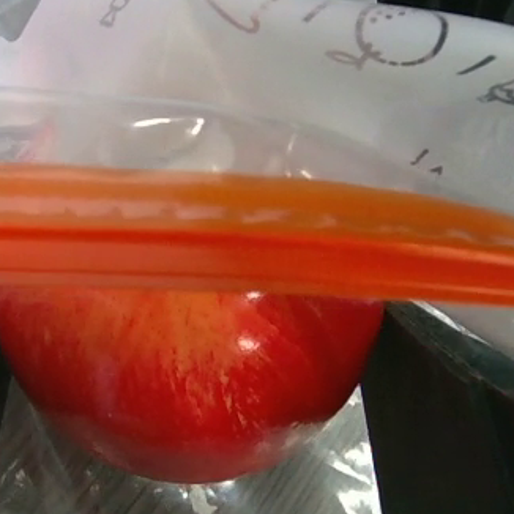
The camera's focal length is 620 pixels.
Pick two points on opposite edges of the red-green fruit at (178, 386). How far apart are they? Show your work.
Physical span: about 5.5 cm
Endpoints: (20, 382), (352, 391)
Apparent span = sqrt((352 - 20)^2 + (391 - 382)^2) = 332 px
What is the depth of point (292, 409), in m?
0.092
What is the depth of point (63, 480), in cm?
14.9
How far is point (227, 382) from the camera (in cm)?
8.7
